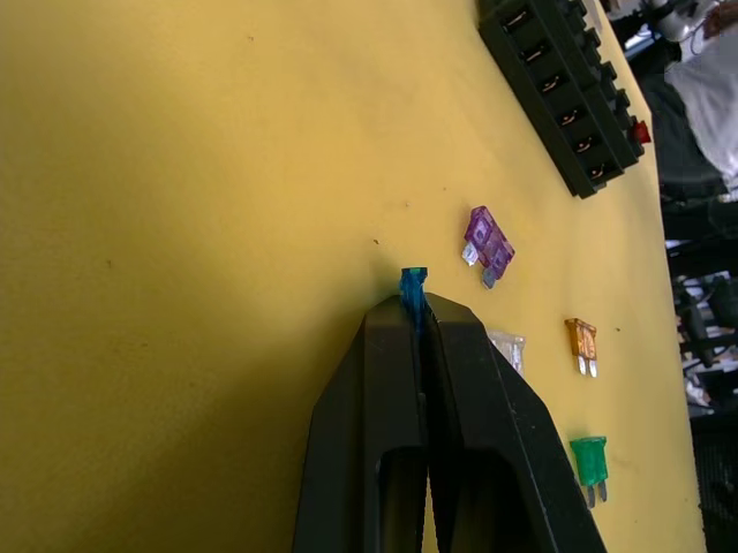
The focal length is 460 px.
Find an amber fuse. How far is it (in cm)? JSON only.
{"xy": [582, 343], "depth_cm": 16.7}
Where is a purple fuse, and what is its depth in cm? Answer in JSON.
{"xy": [487, 242], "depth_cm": 13.4}
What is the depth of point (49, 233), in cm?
5.9
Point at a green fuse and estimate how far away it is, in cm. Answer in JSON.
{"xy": [588, 462], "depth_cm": 14.1}
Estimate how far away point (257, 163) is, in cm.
8.5
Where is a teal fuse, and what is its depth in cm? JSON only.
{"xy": [412, 285], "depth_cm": 9.3}
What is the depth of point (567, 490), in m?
0.06
